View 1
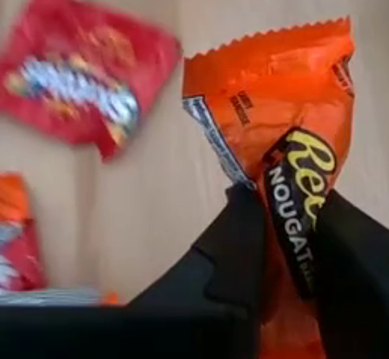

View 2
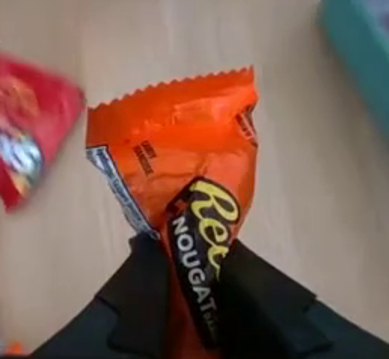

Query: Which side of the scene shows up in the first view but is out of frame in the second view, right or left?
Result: Left
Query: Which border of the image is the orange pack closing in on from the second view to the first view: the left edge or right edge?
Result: Right edge
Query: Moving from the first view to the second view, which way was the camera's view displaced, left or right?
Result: Right
